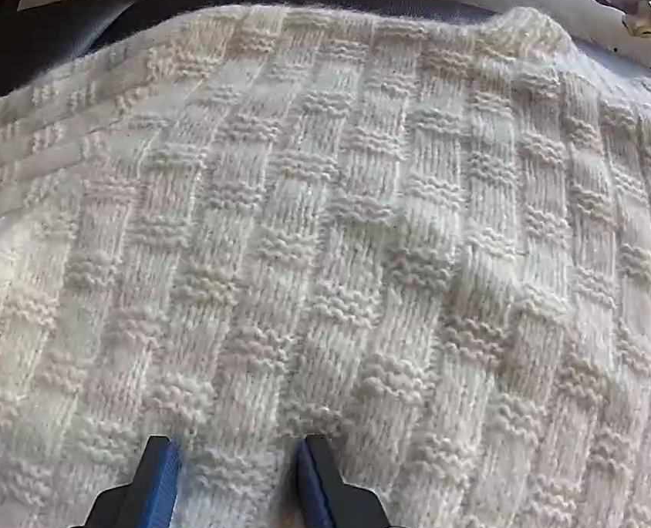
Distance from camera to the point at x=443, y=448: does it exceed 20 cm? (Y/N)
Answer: N.
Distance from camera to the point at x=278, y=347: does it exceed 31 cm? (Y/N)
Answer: N.
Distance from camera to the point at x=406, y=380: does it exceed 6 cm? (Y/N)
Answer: Y.
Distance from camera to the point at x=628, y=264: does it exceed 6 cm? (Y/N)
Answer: Y.
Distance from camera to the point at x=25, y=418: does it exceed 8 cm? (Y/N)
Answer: Y.
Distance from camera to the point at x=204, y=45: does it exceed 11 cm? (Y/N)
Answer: Y.
